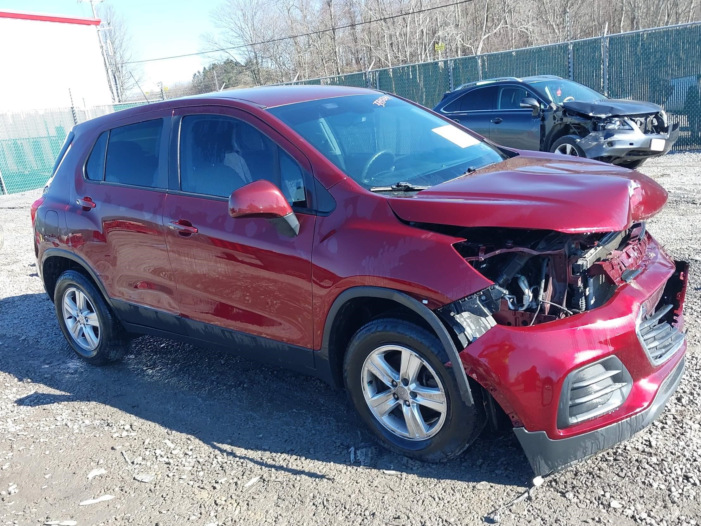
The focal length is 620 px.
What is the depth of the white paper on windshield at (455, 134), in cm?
417.6
